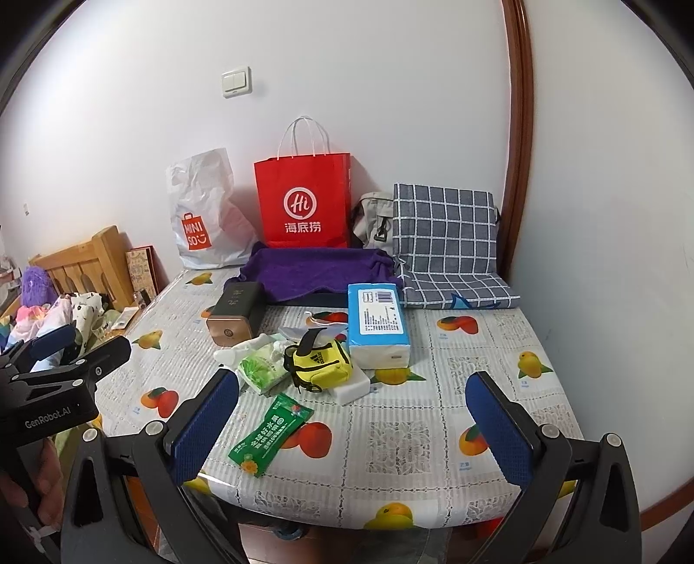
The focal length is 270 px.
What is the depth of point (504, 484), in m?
0.226
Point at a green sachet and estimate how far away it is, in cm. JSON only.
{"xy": [285, 416], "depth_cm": 32.8}
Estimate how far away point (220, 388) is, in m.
0.089
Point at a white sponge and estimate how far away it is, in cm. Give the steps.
Pixel: (358, 386)
Opposite edges: (337, 403), (364, 373)
Size in pixels = sqrt((364 - 337)^2 + (403 - 373)^2) = 40 px
Real size: about 5.4 cm
Distance from the camera = focal length * real size / size in pixels = 270 * 5.4 / 40 = 36.5 cm
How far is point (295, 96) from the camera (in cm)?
56.5
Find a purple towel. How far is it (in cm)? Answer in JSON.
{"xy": [287, 273], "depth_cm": 64.8}
